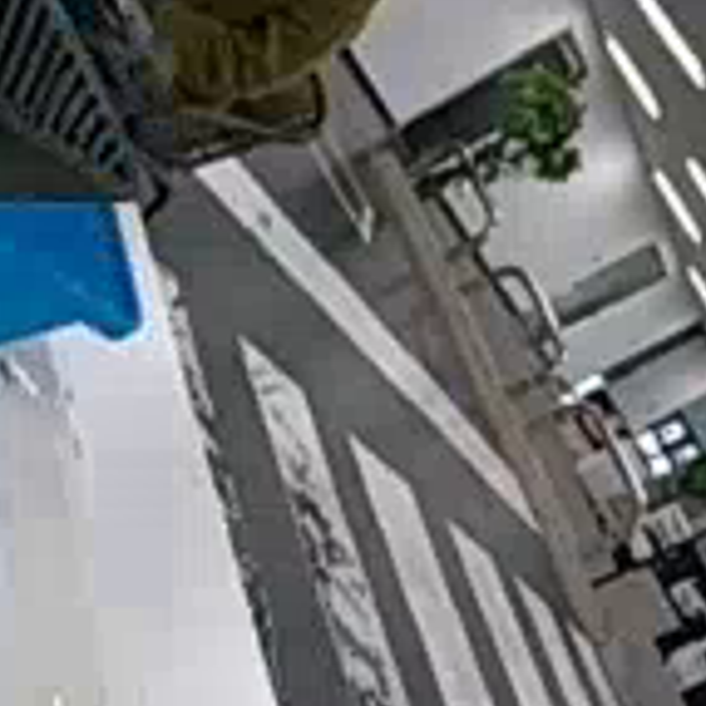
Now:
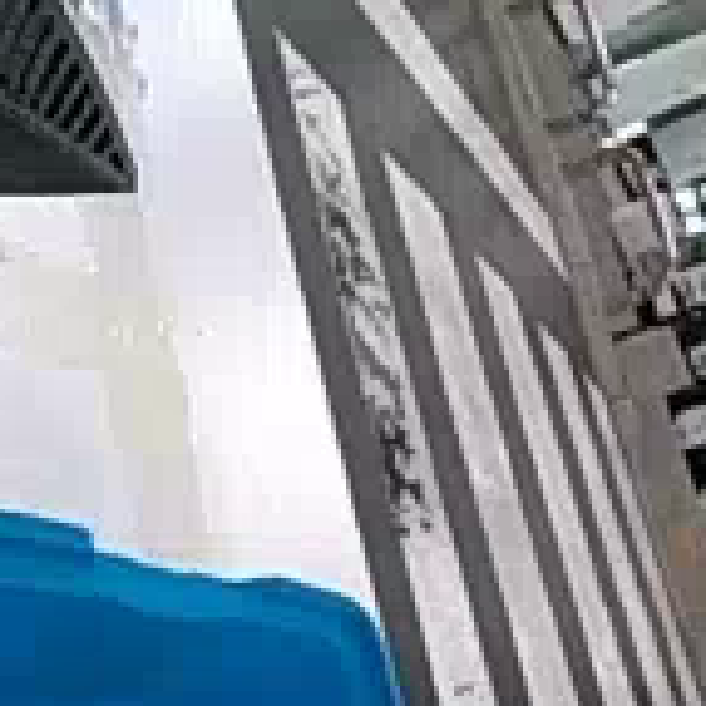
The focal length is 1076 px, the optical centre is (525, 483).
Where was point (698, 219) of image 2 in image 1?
[662, 460]
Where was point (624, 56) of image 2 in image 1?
[572, 318]
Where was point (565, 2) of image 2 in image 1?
[511, 278]
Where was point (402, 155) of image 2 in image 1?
[367, 436]
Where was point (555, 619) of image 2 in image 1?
out of view
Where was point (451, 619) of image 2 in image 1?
out of view
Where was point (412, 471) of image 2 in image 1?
out of view
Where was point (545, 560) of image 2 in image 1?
out of view
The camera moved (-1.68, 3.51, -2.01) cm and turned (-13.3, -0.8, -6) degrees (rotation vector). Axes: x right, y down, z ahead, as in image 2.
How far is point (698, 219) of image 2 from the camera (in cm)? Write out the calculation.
Same point in image 1: (662, 460)
Lens distortion: small
Corrected for the turn = (662, 460) rotated by (13.3, 0.8, 6) degrees = (697, 220)
Disparity in x = 697 - 698 = -1 px, too small to triangulate
Estimated depth ≈ 786.9 cm
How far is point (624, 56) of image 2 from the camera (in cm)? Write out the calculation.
Same point in image 1: (572, 318)
Lens distortion: small
Corrected for the turn = (572, 318) rotated by (13.3, 0.8, 6) degrees = (623, 55)
Disparity in x = 623 - 624 = -1 px, too small to triangulate
Estimated depth ≈ 811.1 cm
